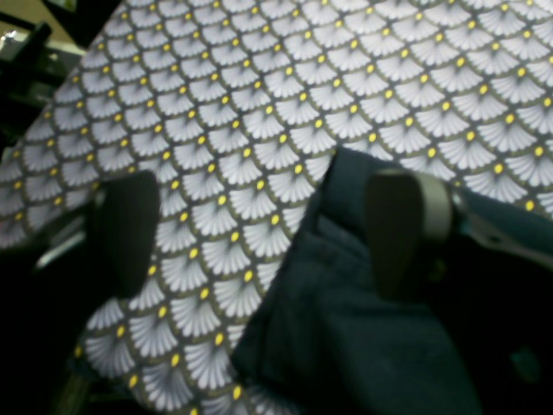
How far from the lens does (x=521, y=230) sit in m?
0.169

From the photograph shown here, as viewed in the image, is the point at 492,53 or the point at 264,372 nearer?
the point at 264,372

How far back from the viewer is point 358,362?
0.502 ft

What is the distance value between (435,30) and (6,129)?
103.8 cm

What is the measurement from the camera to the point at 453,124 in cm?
21.9

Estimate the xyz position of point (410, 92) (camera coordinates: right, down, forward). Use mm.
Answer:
(98, -84, 234)

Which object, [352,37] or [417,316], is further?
[352,37]

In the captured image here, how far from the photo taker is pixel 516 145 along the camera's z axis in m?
0.208

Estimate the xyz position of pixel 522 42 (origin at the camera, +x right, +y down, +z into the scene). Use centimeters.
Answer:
(18.3, -12.2, 23.8)

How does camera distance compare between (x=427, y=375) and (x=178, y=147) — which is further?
(x=178, y=147)

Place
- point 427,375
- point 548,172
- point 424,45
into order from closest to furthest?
1. point 427,375
2. point 548,172
3. point 424,45

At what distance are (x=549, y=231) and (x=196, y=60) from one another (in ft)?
0.908

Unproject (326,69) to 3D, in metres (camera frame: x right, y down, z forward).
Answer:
(0.039, -0.110, 0.252)

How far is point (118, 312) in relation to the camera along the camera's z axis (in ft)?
0.637

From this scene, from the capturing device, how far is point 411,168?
21.0 cm

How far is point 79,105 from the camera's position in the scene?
26.2 centimetres

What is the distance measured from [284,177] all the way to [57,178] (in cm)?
17.7

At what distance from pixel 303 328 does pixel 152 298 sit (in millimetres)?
100

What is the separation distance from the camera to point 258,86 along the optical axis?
252 millimetres

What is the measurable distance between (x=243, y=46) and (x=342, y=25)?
3.34 inches

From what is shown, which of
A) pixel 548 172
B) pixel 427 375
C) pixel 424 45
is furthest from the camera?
pixel 424 45

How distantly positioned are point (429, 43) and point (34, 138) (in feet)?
1.077

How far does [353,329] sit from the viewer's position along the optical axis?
158 mm
